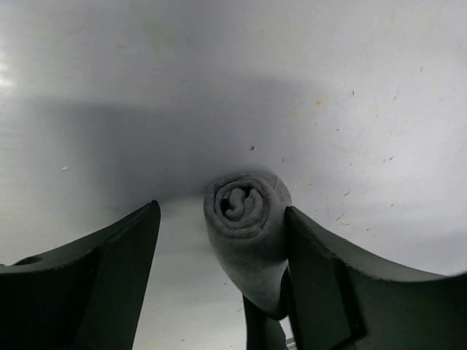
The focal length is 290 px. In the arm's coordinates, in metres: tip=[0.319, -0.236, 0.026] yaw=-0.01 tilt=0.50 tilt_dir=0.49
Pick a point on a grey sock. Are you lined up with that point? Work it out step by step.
Grey sock: pixel (244, 219)
Spot straight below the gripper: (221, 210)
Gap right in the image ≈ 0.008 m
Gap up in the image ≈ 0.001 m
Image right, in the arm's axes = (cos(yaw), sin(yaw)) = (cos(-0.01), sin(-0.01)) = (1.000, -0.010)
Image up, in the arm's axes = (-sin(yaw), cos(yaw)) = (0.010, 1.000)
Move = gap right · image right + gap up · image up = 0.008 · (1.000, -0.010) + 0.001 · (0.010, 1.000) = (0.008, 0.001) m
New position = tip + move = (0.319, -0.236) + (0.008, 0.001) = (0.327, -0.235) m
Length of the move = √(0.008² + 0.001²) = 0.008 m
Lined up (within 0.02 m)? 0.008 < 0.02, so yes
